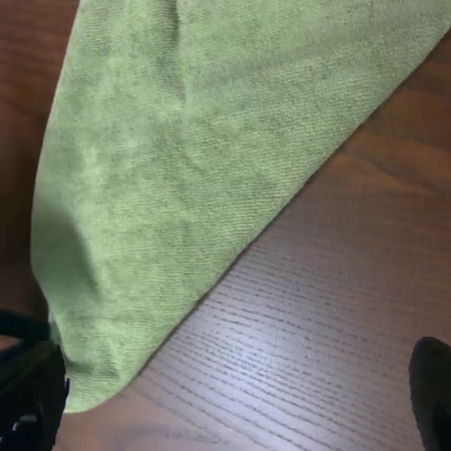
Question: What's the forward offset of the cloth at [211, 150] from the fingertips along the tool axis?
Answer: about 17.8cm

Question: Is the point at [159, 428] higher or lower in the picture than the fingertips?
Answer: lower

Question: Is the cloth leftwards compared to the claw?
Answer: yes

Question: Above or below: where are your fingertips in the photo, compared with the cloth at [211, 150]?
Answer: below

